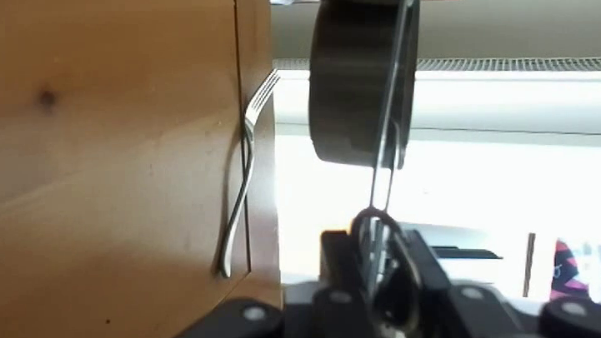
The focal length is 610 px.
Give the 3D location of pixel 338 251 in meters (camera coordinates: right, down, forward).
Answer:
(0.009, 0.021, 0.151)

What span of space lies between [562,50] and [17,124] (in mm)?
2180

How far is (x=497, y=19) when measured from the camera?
218.9 centimetres

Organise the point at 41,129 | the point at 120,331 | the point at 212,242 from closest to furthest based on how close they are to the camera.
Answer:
the point at 41,129
the point at 120,331
the point at 212,242

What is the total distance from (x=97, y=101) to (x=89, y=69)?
0.018 meters

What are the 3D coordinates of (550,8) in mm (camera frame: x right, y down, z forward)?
(831, -534, 2128)

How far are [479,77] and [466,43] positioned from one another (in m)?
0.621

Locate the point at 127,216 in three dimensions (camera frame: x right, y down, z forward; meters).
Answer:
(-0.103, 0.029, 0.357)

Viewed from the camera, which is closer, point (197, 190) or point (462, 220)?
point (197, 190)

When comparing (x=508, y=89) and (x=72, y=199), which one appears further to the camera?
(x=508, y=89)

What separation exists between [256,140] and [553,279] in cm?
254.4

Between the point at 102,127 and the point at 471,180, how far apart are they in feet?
5.074

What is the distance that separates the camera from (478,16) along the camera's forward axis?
2200 mm

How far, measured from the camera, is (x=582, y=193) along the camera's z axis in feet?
5.594

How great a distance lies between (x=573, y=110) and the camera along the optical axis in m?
1.628

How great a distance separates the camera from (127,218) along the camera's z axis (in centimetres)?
35.8

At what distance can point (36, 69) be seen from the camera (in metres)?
0.278

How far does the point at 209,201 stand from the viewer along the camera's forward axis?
18.27 inches

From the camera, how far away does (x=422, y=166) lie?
1770 millimetres

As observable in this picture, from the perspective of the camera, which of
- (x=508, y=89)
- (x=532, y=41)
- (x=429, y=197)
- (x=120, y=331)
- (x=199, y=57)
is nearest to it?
(x=120, y=331)

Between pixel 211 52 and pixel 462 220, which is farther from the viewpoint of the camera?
pixel 462 220

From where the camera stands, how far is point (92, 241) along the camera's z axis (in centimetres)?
32.6

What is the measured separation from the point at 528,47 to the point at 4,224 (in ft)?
7.150
